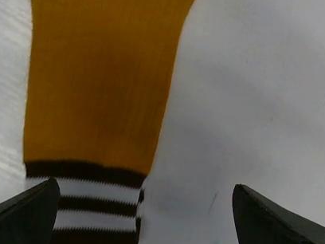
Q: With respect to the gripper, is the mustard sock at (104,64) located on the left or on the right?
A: left
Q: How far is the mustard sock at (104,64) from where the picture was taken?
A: approximately 18 cm
